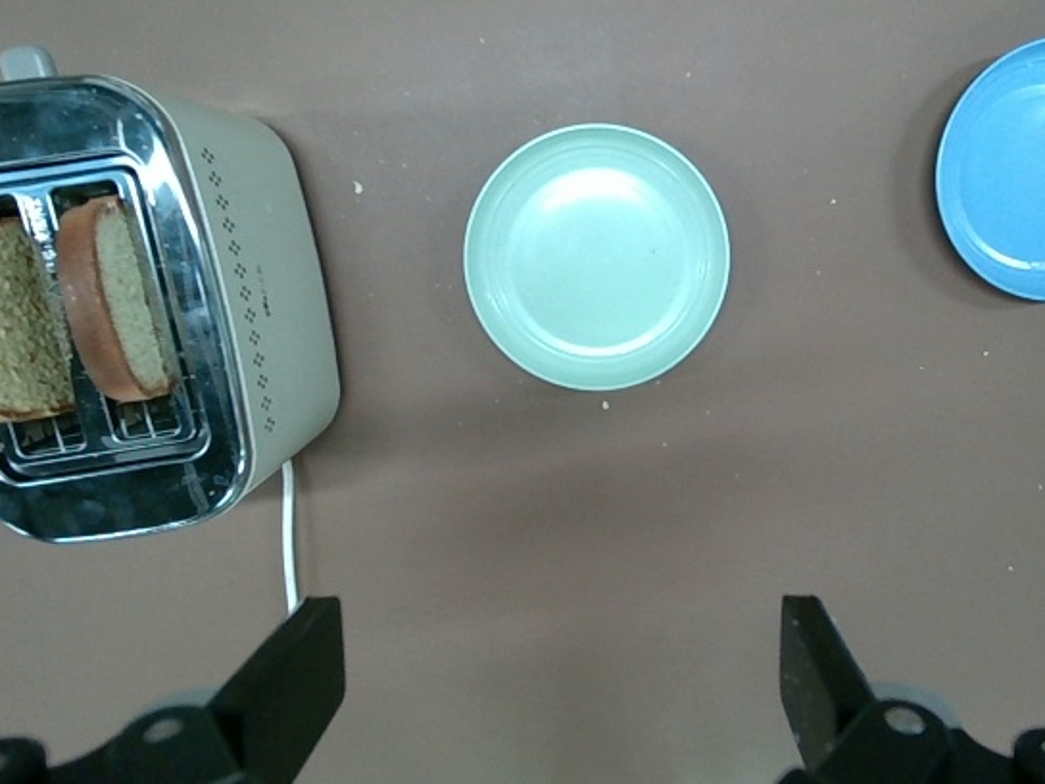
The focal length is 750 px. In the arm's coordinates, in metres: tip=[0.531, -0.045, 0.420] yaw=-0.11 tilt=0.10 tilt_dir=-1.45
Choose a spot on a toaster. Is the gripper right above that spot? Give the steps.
Toaster: at (206, 177)
Where the gripper would land: (585, 313)
Error right in the picture ≈ -0.206 m
Error up in the picture ≈ 0.104 m
Picture right, in the arm's axes = (cos(yaw), sin(yaw)) = (cos(-0.11), sin(-0.11)) = (0.994, -0.110)
Picture up, in the arm's axes = (-sin(yaw), cos(yaw)) = (0.110, 0.994)
Move = error right × picture right + error up × picture up = -0.206 × (0.994, -0.110) + 0.104 × (0.110, 0.994) = (-0.193, 0.126) m
Goal = tip + move = (0.531, -0.045) + (-0.193, 0.126) = (0.338, 0.081) m
Distance to move = √((-0.193)² + 0.126²) = 0.230 m
Lined up (within 0.02 m)? 0.230 ≥ 0.02, so no
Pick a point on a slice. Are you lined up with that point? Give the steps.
Slice: at (120, 333)
Where the gripper would land: (585, 313)
Error right in the picture ≈ -0.224 m
Error up in the picture ≈ 0.030 m (as if seen from straight overhead; perspective puts the point's pixel below the landing spot)
Picture right, in the arm's axes = (cos(yaw), sin(yaw)) = (cos(-0.11), sin(-0.11)) = (0.994, -0.110)
Picture up, in the arm's axes = (-sin(yaw), cos(yaw)) = (0.110, 0.994)
Move = error right × picture right + error up × picture up = -0.224 × (0.994, -0.110) + 0.030 × (0.110, 0.994) = (-0.219, 0.054) m
Goal = tip + move = (0.531, -0.045) + (-0.219, 0.054) = (0.312, 0.009) m
Distance to move = √((-0.219)² + 0.054²) = 0.226 m
Lined up (within 0.02 m)? 0.226 ≥ 0.02, so no
